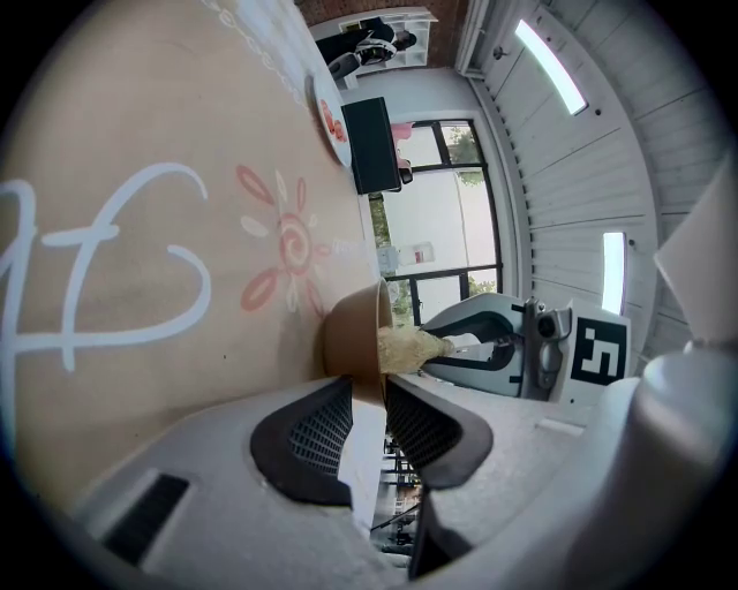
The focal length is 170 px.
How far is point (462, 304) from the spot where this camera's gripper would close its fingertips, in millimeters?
109

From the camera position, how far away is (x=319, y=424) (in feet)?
0.24

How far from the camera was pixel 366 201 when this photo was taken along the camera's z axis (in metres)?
0.47

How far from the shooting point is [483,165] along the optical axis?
7.446ft

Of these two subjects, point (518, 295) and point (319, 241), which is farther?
point (518, 295)

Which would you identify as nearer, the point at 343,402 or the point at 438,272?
the point at 343,402

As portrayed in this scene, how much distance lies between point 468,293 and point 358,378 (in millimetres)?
3182

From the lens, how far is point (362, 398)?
0.12m

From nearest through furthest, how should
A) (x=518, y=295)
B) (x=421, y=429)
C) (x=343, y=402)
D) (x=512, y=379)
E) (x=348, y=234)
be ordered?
(x=421, y=429)
(x=343, y=402)
(x=512, y=379)
(x=348, y=234)
(x=518, y=295)

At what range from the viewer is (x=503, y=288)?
2611 millimetres

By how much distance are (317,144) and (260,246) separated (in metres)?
0.17

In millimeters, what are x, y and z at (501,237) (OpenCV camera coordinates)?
(2203, -881, 2445)

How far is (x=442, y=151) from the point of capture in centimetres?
236.1

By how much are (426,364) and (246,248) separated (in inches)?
6.42

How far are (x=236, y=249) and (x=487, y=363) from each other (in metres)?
0.20

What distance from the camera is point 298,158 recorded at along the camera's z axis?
0.396 feet

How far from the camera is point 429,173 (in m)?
2.48

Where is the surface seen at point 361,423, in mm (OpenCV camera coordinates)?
(-10, 181, 203)

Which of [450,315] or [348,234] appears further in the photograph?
[348,234]

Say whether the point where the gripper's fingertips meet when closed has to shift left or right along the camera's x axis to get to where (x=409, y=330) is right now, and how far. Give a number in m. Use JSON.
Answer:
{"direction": "right", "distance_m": 0.028}

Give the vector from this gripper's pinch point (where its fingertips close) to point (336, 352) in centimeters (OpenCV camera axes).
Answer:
(-3.2, -0.8, 1.4)

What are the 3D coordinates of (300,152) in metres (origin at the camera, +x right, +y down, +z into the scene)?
(-0.060, -0.121, 0.124)

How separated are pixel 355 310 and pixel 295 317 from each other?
0.04 m

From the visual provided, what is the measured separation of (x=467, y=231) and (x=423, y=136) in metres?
1.83

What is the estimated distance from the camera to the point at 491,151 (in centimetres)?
200.7

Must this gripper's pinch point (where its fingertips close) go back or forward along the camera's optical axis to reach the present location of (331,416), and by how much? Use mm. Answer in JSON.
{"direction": "back", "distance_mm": 27}

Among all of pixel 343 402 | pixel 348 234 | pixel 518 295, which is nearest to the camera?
pixel 343 402
